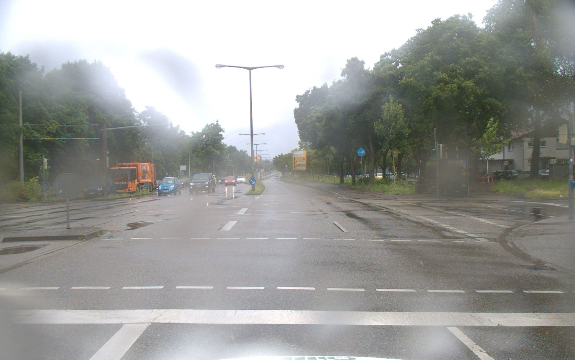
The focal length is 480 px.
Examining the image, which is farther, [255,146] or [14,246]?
[255,146]

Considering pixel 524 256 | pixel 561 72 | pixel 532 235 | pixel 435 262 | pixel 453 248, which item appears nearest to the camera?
pixel 435 262

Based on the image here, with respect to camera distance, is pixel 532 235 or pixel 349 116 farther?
pixel 349 116

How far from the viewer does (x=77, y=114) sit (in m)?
71.6

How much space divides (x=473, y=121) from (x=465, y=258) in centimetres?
4178

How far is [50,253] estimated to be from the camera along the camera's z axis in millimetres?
9686

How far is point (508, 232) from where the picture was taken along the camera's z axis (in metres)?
13.3

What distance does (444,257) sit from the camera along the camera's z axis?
30.8 feet

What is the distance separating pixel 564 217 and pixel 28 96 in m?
60.6

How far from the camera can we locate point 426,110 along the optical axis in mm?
43906

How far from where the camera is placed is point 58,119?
64510 mm

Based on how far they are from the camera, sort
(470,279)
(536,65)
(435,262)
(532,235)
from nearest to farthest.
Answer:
(470,279) < (435,262) < (532,235) < (536,65)

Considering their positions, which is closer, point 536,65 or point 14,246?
point 14,246

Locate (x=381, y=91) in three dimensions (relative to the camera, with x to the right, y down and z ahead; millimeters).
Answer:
(8036, -7245, 43240)

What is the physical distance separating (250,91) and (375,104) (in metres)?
11.8

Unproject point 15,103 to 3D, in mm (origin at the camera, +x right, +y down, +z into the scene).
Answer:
(-31798, -7979, 55471)

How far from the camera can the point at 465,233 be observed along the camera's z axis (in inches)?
508

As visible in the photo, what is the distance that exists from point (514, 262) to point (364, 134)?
134ft

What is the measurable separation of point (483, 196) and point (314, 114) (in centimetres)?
3009

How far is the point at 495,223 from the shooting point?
1534cm

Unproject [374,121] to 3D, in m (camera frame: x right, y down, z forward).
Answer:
(7.50, -4.87, 44.04)

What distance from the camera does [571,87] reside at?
41.2 metres

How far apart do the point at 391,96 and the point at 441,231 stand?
32620mm
